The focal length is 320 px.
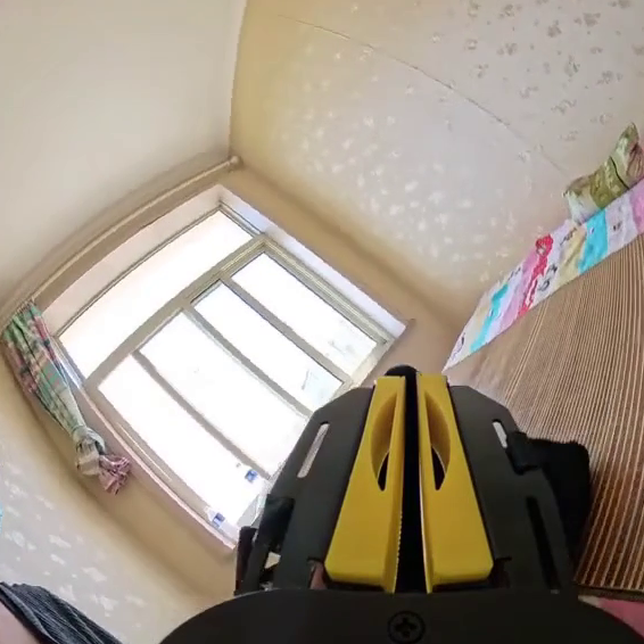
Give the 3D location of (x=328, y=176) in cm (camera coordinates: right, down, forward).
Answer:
(0.8, -125.8, 269.3)

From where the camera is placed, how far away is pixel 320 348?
2727 mm

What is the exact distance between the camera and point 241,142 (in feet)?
10.386

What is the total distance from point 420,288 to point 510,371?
76.31 inches

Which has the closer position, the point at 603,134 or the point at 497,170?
the point at 603,134

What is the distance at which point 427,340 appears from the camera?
2553mm

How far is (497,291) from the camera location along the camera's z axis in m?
1.840

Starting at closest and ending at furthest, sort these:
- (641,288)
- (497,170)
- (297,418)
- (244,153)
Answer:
(641,288), (497,170), (297,418), (244,153)

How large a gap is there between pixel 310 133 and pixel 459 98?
131.8 centimetres

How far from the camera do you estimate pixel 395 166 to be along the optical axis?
2.194 metres

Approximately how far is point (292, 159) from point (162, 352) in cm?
200.3

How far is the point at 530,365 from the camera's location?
0.769 metres

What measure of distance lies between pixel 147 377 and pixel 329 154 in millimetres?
2289

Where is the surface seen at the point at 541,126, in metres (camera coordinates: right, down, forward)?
(1.103, -1.156, 1.335)

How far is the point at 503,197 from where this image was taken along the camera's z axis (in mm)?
1754

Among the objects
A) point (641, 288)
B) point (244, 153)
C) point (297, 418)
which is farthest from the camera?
point (244, 153)

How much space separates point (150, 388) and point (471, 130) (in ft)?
9.424

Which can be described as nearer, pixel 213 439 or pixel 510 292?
pixel 510 292

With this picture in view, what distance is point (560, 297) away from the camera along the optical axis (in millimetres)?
892

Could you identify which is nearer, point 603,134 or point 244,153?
point 603,134

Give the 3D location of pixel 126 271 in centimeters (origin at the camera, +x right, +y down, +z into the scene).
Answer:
(-189.8, -54.2, 288.0)

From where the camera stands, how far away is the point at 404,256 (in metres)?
2.655

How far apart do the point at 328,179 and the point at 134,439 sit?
2.579 metres
